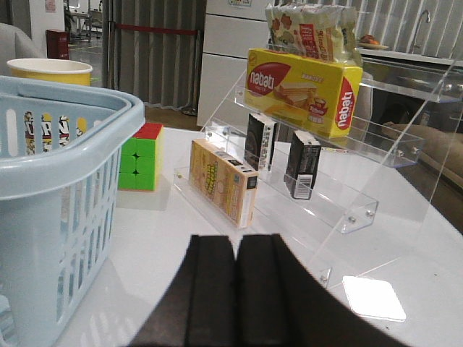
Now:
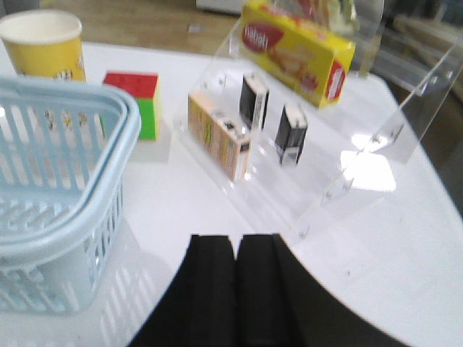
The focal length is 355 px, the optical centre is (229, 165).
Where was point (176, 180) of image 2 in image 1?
[173, 224]
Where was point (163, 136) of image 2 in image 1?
[161, 189]
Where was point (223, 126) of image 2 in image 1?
[228, 162]
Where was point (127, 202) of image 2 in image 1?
[116, 242]
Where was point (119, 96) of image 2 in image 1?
[122, 96]
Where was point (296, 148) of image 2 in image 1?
[310, 175]
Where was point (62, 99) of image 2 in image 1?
[61, 103]
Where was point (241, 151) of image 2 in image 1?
[248, 188]
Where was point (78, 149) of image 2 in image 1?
hidden
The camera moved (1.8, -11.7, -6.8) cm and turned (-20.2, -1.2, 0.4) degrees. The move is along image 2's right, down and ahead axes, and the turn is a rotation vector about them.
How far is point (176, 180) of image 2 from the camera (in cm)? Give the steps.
In image 1: (173, 224)
Lens distortion: small
With the camera's turn undone = (173, 224) rotated by (20.2, 1.2, -0.4) degrees = (180, 98)
Disparity in y = 98 - 180 = -82 px
Pixels from centre = 98 - 165 = -67 px
Depth = (focal length * move down - pixels from centre * move ahead) / disparity = (355 * (-11.7) - (-67) * (-6.8)) / (-82) = (-4153.5 - 455.6) / (-82) = -4609.1 / (-82) = 56.2 cm
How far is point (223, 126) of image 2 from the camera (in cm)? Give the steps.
In image 1: (228, 162)
Lens distortion: small
With the camera's turn undone = (228, 162) rotated by (20.2, 1.2, -0.4) degrees = (235, 31)
Disparity in y = 31 - 126 = -95 px
Pixels from centre = 31 - 165 = -134 px
Depth = (focal length * move down - pixels from centre * move ahead) / disparity = (355 * (-11.7) - (-134) * (-6.8)) / (-95) = (-4153.5 - 911.2) / (-95) = -5064.7 / (-95) = 53.3 cm
